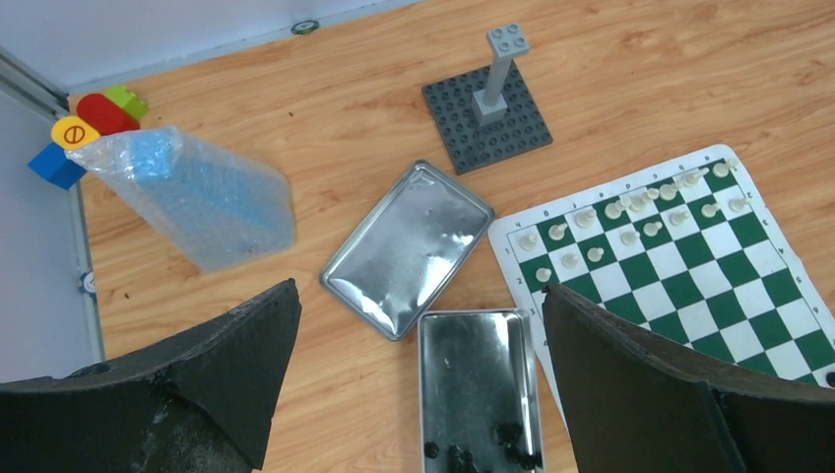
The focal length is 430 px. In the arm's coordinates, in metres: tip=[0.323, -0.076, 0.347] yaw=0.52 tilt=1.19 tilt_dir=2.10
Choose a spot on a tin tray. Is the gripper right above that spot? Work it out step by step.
Tin tray: pixel (392, 266)
Where the gripper would land: (428, 347)
Offset right in the image ≈ -0.043 m
Offset up in the image ≈ 0.090 m
Image right, in the arm's axes = (cos(yaw), sin(yaw)) = (cos(0.52), sin(0.52)) = (0.868, 0.497)
Image up, in the arm's axes = (-sin(yaw), cos(yaw)) = (-0.497, 0.868)
Move = offset right × image right + offset up × image up = -0.043 × (0.868, 0.497) + 0.090 × (-0.497, 0.868) = (-0.082, 0.057) m
New position = tip + move = (0.323, -0.076) + (-0.082, 0.057) = (0.241, -0.019) m
Length of the move = √((-0.082)² + 0.057²) = 0.100 m
Lined up (within 0.02 m)? 0.100 ≥ 0.02, so no
